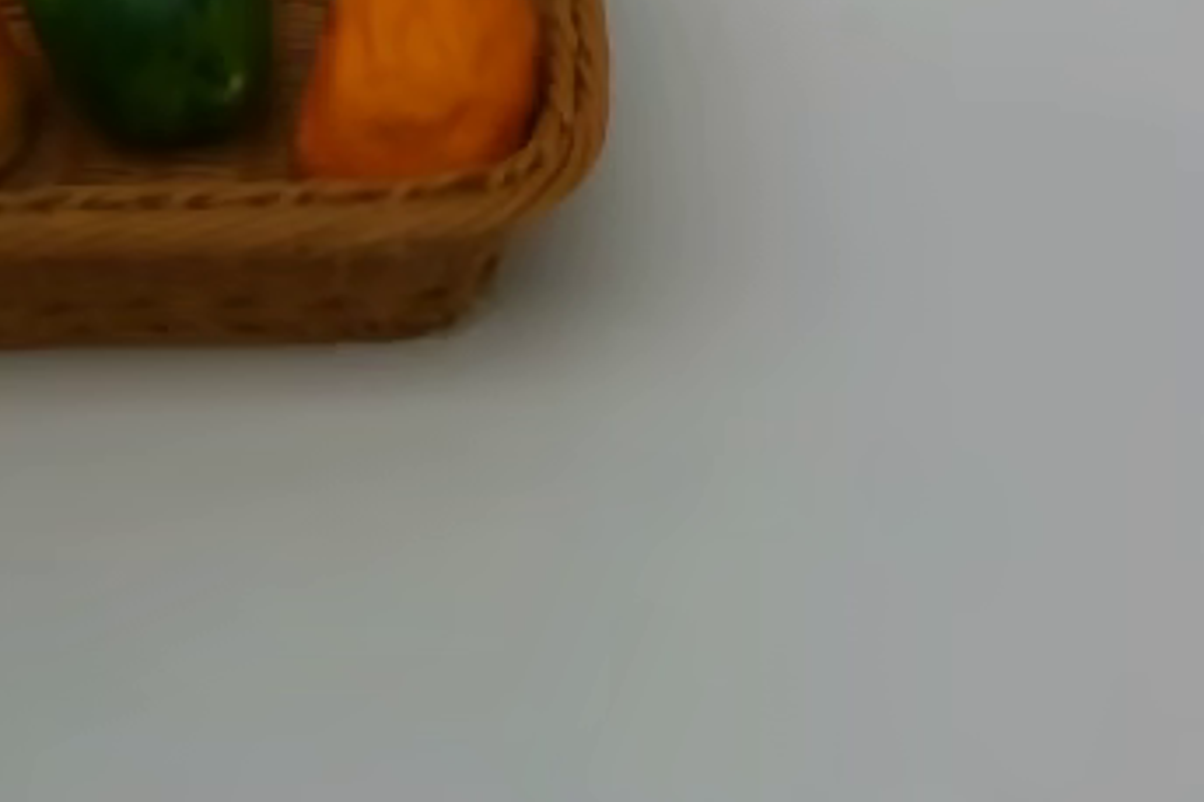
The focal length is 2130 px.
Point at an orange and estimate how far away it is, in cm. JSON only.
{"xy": [425, 75], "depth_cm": 55.7}
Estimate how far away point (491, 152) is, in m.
0.563
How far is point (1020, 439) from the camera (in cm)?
53.6
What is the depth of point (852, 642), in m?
0.496
